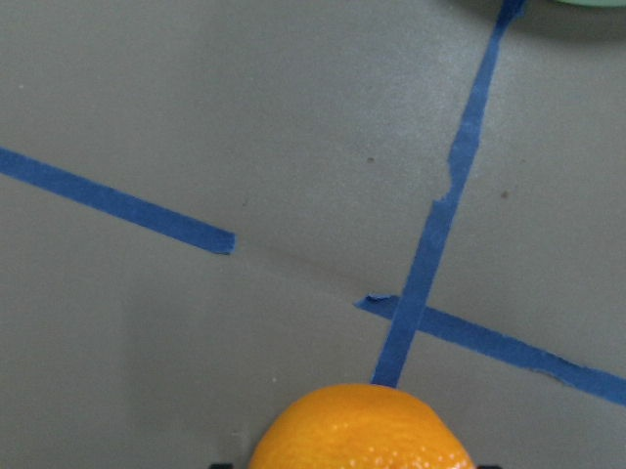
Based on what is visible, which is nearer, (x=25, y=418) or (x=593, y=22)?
(x=25, y=418)

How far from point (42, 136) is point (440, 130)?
0.157 m

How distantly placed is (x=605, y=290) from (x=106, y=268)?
0.623 ft

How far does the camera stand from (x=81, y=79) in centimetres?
18.0

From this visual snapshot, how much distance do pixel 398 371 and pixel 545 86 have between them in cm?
12.8

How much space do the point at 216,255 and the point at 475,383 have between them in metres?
0.108

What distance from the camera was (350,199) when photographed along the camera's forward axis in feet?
0.575

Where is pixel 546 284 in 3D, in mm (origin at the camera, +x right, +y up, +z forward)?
(88, -20, 172)

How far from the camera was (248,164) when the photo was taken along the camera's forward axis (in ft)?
0.579

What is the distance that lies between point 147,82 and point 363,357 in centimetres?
13.6

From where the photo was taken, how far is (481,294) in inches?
6.75

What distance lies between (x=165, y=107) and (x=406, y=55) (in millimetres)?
99

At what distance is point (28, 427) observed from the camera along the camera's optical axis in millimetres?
162

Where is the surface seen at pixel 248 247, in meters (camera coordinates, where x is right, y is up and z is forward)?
(-0.025, -0.006, 0.172)

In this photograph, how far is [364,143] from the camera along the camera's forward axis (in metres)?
0.179

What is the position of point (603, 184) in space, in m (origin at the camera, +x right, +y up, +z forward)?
(0.114, 0.019, 0.178)

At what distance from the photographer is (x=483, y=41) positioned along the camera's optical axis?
7.29 inches

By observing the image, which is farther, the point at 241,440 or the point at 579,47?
the point at 579,47

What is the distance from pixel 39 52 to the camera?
18.1cm

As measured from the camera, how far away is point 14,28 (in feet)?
0.598
